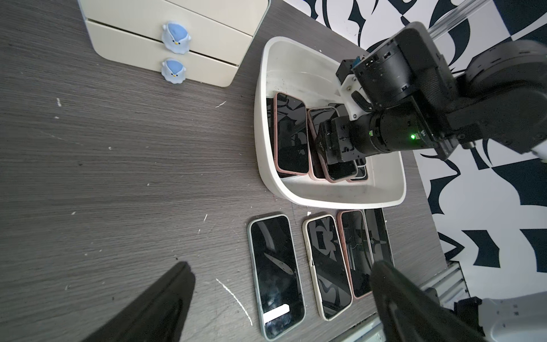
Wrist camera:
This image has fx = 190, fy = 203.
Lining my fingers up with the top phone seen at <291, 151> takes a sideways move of 2.5 centimetres to the right.
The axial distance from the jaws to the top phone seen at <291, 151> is 25.9 centimetres.
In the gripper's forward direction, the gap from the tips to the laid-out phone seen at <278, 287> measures 11.4 centimetres.
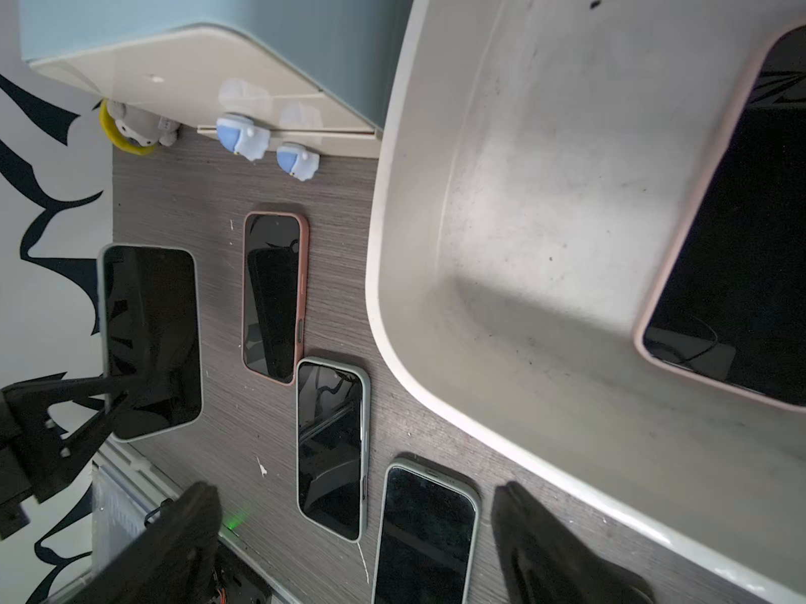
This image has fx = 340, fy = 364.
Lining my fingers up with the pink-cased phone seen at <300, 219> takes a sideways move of 6.3 centimetres to the left.
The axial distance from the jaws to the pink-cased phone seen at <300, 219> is 23.8 centimetres.
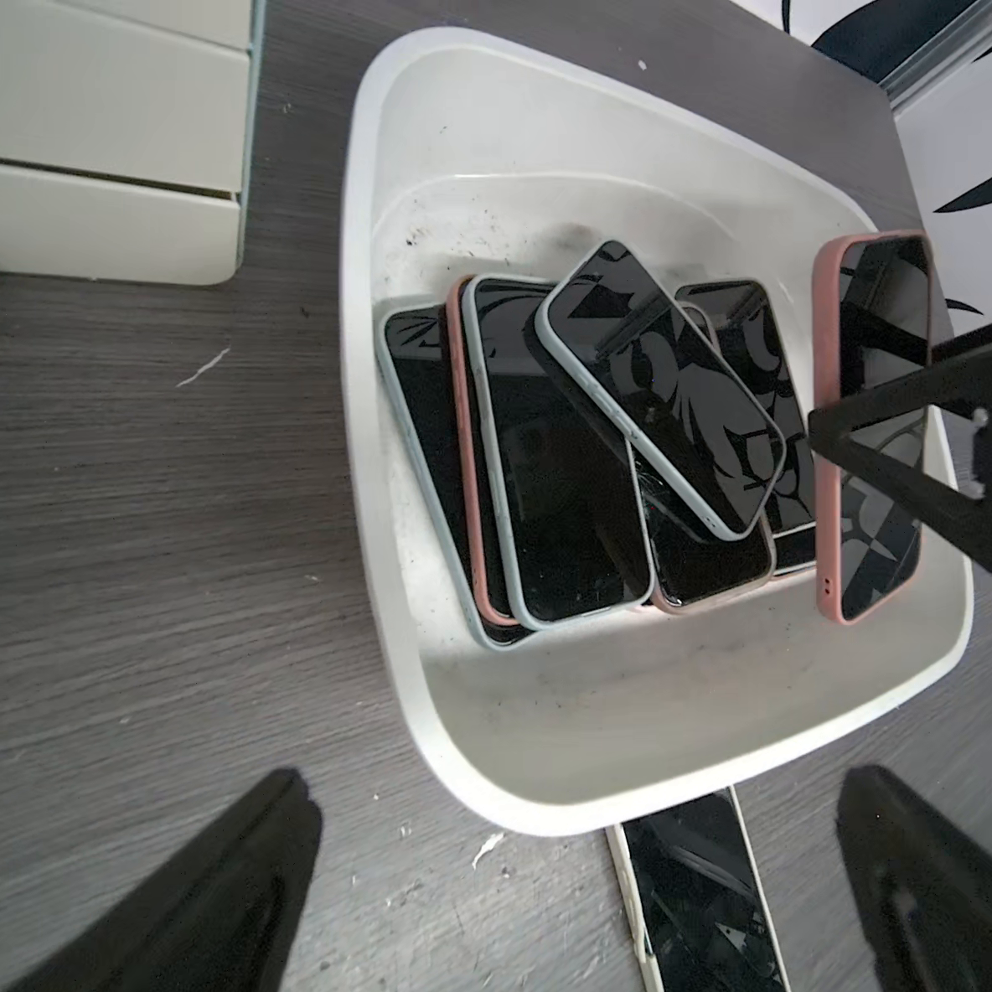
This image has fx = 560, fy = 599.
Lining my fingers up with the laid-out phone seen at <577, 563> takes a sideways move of 0.6 centimetres to the right.
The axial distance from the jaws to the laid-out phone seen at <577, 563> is 14.7 centimetres.
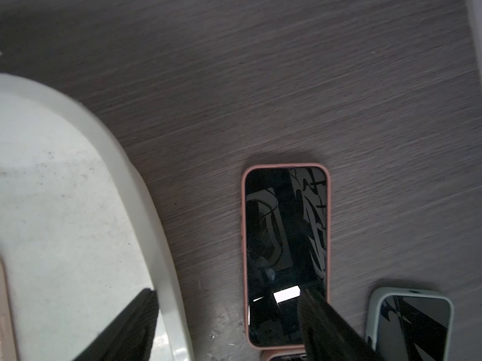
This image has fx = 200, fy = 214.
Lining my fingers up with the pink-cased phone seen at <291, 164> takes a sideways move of 4.5 centimetres to the right.
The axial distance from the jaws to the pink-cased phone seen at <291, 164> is 9.3 centimetres.
